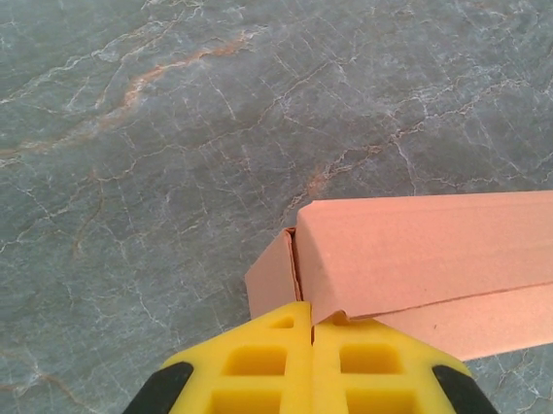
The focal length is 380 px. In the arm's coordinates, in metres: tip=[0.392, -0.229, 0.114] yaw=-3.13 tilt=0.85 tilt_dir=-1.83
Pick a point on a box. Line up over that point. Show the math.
Box: pixel (480, 275)
Going straight down, the gripper lands at: (252, 323)
Offset right in the picture ≈ 0.038 m
Offset up in the picture ≈ 0.011 m
Picture right, in the arm's axes = (cos(yaw), sin(yaw)) = (cos(-3.13), sin(-3.13)) = (-1.000, -0.012)
Picture up, in the arm's axes = (-sin(yaw), cos(yaw)) = (0.012, -1.000)
Move = offset right * picture right + offset up * picture up = 0.038 * (-1.000, -0.012) + 0.011 * (0.012, -1.000) = (-0.038, -0.011) m
Target = tip + move = (0.392, -0.229) + (-0.038, -0.011) = (0.354, -0.240) m
Distance to move = sqrt((-0.038)^2 + (-0.011)^2) = 0.040 m
Lined up before the move (within 0.02 m)? 0.040 >= 0.02, so no
